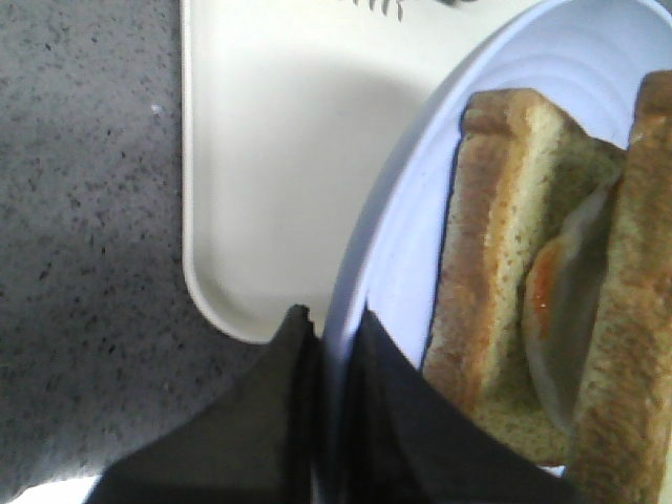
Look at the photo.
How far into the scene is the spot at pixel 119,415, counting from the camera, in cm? It's roughly 19.4cm from the lens.
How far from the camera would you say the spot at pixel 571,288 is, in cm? I'd say 13.2cm.
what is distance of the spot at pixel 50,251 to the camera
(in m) It's roughly 0.193m from the lens.
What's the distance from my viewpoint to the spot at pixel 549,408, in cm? Around 14.2cm.
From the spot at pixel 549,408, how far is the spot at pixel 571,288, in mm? Roughly 35mm in a straight line.
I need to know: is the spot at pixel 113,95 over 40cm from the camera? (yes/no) No.
